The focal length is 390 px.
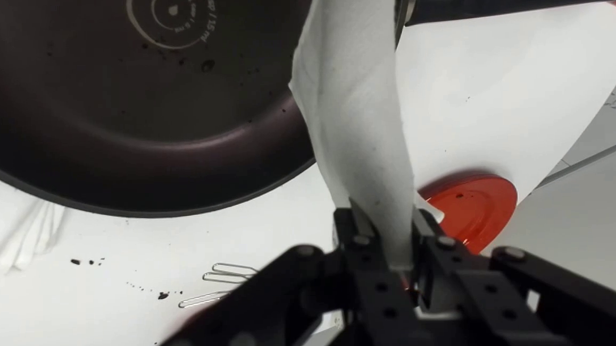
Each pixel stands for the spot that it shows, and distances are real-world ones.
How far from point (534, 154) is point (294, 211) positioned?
15.08 inches

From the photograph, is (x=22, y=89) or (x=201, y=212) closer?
(x=22, y=89)

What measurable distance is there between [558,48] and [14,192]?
57.0cm

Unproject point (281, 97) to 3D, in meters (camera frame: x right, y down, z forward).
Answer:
(-0.025, -0.070, 0.362)

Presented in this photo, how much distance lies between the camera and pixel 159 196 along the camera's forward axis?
0.344 metres

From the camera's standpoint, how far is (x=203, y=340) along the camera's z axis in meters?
0.084

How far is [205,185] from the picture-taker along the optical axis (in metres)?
0.352

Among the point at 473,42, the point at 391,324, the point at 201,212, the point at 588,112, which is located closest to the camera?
the point at 391,324

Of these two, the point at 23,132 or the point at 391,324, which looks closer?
the point at 391,324

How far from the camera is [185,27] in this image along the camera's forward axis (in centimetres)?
29.7

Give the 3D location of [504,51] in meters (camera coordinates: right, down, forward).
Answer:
(0.213, -0.132, 0.428)

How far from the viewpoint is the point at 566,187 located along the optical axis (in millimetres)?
1007

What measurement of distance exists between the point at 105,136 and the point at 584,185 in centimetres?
109.9

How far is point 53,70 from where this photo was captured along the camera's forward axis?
28.0 centimetres

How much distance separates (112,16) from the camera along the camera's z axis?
0.273m

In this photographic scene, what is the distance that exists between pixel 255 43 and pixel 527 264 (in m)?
0.270

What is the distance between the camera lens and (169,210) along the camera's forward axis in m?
0.338
